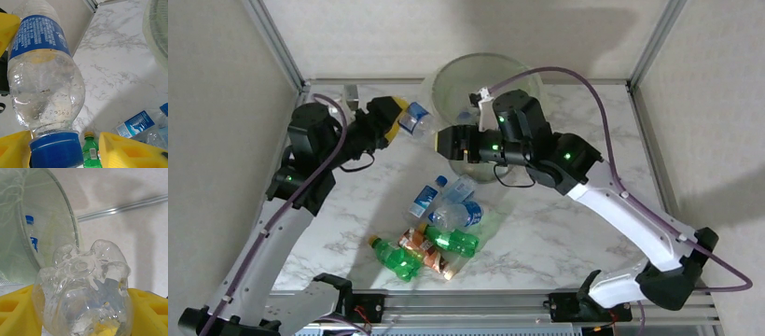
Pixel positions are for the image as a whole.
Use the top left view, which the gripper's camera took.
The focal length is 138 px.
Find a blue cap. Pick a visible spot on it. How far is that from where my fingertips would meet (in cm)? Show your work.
Where the fingertips would meet: at (66, 138), depth ≈ 9.3 cm
Blue cap: at (54, 152), depth ≈ 7.4 cm
Forward = object depth - fingertip depth = 7.4 - 9.3 = -1.9 cm
Right of the fingertips ≈ -0.6 cm
Down from the fingertips ≈ 0.0 cm
Distance = √(forward² + right² + down²) = √((-1.9)² + (-0.6)² + 0.0²) = 2.0 cm
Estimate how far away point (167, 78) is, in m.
0.385
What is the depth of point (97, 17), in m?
0.701
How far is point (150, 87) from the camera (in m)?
0.407
